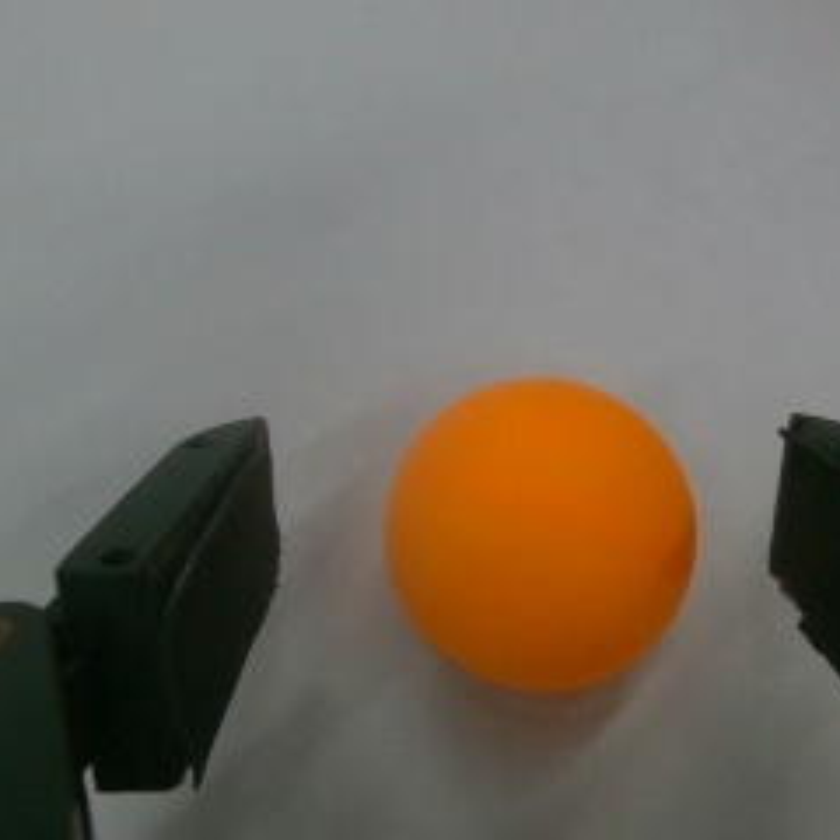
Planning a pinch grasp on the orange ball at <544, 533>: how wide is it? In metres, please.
0.037 metres

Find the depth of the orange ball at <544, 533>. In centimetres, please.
8.5 centimetres

